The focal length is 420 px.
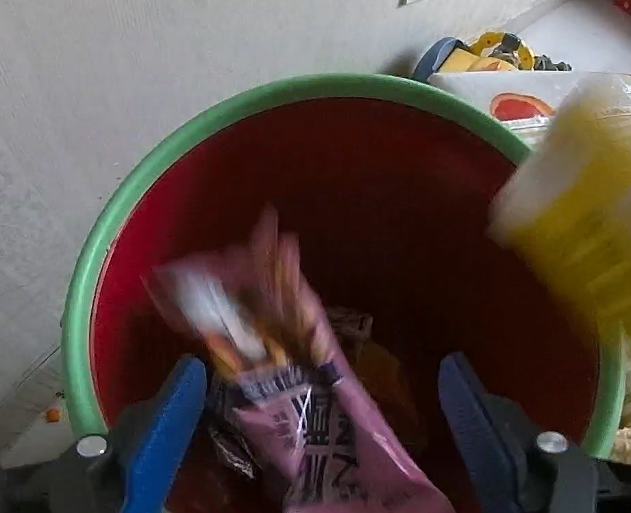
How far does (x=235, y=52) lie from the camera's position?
430 mm

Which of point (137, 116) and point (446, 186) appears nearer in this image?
point (446, 186)

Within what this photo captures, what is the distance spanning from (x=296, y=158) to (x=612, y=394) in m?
0.20

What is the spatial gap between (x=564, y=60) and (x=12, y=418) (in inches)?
68.38

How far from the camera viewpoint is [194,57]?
39.1cm

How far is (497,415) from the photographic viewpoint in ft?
0.27

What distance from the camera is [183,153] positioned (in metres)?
0.20

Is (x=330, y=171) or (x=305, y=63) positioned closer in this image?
(x=330, y=171)

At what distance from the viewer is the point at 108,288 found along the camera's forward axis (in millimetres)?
172

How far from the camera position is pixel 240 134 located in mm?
217

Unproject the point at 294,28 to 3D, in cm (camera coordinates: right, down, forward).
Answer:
(-2.7, -28.4, 47.3)

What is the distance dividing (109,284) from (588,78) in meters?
0.41

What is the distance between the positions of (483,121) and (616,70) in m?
1.59

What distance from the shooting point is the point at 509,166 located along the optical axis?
0.20 metres

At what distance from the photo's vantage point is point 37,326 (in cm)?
44.8

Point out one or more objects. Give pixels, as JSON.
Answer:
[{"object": "pink snack wrapper", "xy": [321, 426]}]

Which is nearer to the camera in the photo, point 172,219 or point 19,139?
point 172,219

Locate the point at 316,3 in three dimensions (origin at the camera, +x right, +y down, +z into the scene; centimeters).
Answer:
(-0.1, -31.9, 46.4)
